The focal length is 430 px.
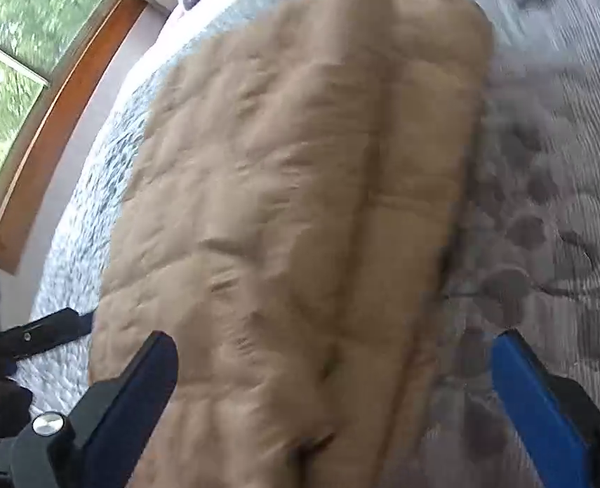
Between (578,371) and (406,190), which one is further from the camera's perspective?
(406,190)

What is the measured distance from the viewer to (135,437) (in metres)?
0.09

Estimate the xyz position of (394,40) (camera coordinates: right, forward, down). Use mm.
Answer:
(41, 173, -90)

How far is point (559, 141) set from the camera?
6.21 inches

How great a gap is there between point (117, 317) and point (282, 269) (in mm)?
125

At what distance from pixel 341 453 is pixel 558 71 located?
0.19 m

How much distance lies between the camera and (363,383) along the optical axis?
0.15m

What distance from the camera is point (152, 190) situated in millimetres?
241

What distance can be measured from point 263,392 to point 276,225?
0.190 feet

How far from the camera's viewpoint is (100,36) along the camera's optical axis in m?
1.69

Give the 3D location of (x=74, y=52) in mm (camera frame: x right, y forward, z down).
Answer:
(-1075, 1666, -869)

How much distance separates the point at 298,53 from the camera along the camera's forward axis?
17.8 cm

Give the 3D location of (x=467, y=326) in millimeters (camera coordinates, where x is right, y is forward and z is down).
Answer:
(67, 162, 34)

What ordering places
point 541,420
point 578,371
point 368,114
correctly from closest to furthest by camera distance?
point 541,420
point 578,371
point 368,114

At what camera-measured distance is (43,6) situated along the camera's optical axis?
1.60 meters

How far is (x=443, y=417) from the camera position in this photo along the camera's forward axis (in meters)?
0.15

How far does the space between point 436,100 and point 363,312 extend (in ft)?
0.30

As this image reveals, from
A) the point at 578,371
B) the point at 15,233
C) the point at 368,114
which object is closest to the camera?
the point at 578,371

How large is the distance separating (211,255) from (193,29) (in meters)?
0.67

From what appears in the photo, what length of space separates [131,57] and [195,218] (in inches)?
77.55

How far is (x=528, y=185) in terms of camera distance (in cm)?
16.3

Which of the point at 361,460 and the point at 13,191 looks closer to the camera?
the point at 361,460

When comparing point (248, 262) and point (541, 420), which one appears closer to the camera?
point (541, 420)
